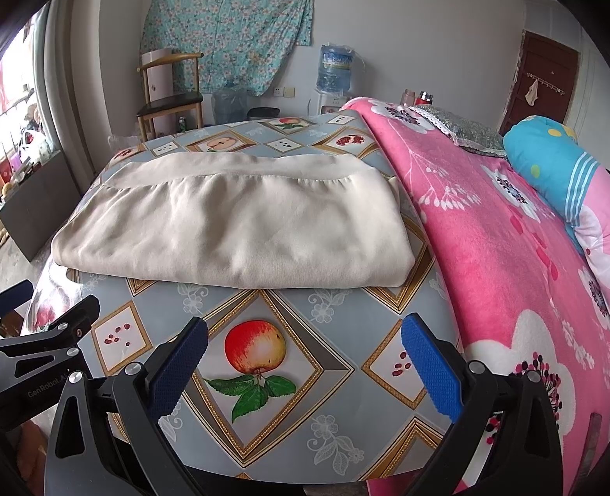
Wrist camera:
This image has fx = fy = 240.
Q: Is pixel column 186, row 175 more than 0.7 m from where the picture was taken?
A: nope
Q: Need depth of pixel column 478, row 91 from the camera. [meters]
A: approximately 1.628 m
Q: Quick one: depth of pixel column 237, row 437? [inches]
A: approximately 5.6 in
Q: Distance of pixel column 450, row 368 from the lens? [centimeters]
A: approximately 6.4 cm
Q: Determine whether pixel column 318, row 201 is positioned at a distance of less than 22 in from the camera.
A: yep
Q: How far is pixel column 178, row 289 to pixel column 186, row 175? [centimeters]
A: approximately 18.3 cm
